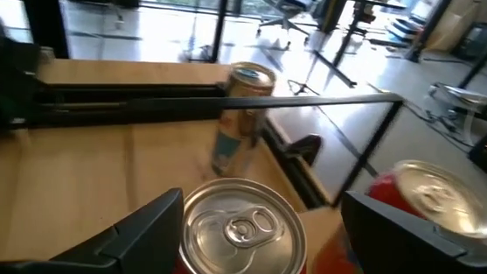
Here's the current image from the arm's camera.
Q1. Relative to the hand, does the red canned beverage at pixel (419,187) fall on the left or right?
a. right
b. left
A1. a.

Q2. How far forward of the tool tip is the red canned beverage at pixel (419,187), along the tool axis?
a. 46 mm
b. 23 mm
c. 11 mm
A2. a.

